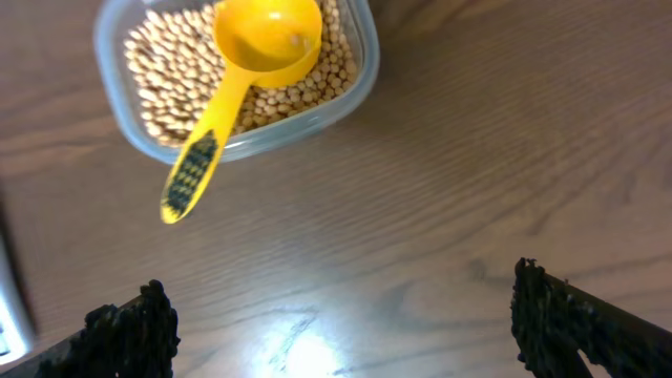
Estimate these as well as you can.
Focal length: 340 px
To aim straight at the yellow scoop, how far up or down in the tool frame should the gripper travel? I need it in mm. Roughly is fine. up by 71
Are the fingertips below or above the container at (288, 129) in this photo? below
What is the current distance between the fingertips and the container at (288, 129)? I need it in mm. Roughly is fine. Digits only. 127
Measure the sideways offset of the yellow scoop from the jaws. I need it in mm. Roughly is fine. left by 43
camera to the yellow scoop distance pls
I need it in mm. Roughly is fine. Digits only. 218
